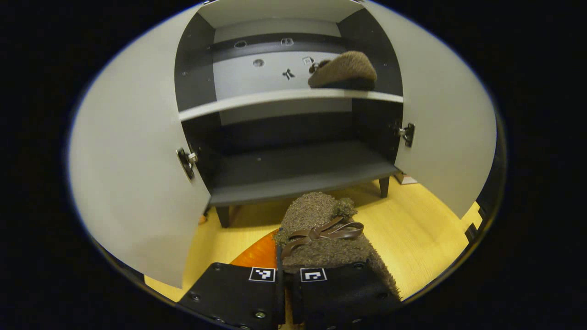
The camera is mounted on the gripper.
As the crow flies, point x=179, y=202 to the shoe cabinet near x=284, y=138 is 40.7 centimeters.
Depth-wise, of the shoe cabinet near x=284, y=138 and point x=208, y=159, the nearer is point x=208, y=159.
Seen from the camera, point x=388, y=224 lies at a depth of 27.0 centimeters.
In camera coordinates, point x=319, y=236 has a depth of 10.9 centimeters.
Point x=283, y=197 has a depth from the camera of 25.9 centimeters.
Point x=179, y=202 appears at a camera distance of 15.2 centimeters.
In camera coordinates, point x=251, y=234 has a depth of 29.5 centimeters.
